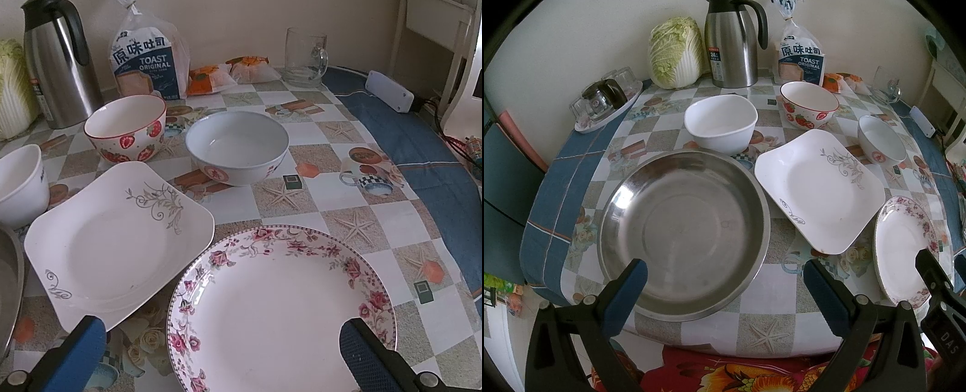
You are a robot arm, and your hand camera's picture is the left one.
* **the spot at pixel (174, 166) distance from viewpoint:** 35.6 centimeters.
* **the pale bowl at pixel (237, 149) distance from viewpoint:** 33.5 centimeters.
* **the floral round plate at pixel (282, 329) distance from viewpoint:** 20.6 centimeters.
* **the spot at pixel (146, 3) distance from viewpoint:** 46.5 centimeters.
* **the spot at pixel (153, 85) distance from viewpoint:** 46.3 centimeters.
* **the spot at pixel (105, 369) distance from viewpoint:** 17.7 centimeters.
